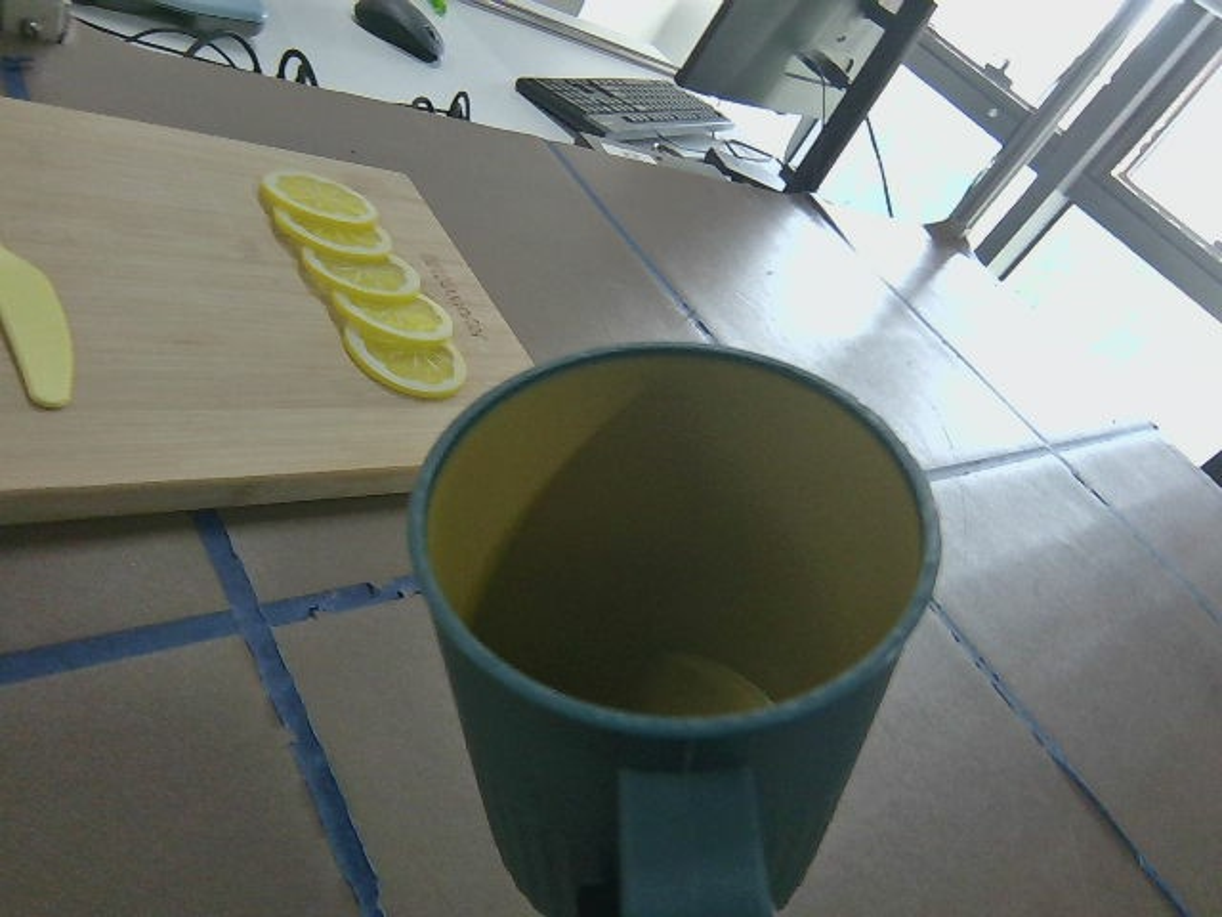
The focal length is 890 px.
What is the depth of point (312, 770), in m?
0.276
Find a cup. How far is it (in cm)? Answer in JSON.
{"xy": [673, 744], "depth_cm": 10.7}
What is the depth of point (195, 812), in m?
0.251
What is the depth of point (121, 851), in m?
0.235
